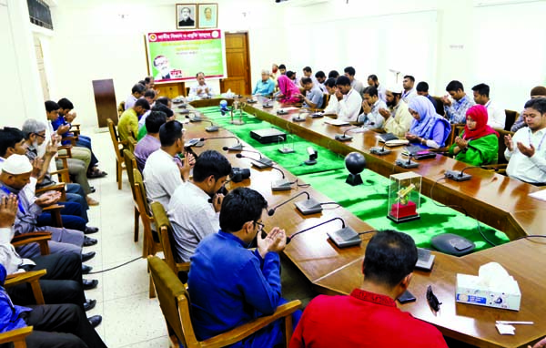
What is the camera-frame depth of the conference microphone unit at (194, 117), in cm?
552.0
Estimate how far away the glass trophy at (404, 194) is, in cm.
241.8
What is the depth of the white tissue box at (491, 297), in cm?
153.9
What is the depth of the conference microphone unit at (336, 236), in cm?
204.5
